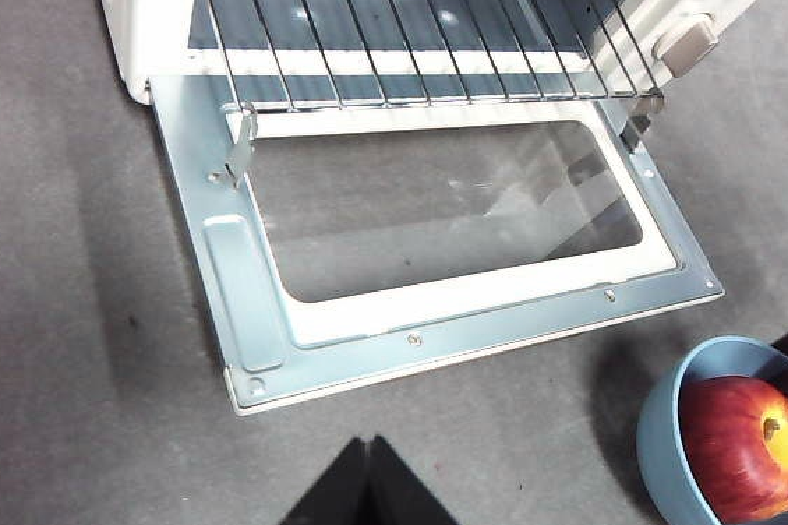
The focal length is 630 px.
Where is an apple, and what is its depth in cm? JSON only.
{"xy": [741, 426], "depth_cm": 30.5}
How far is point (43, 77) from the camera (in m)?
0.32
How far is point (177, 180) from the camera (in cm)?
27.8
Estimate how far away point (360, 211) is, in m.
0.36
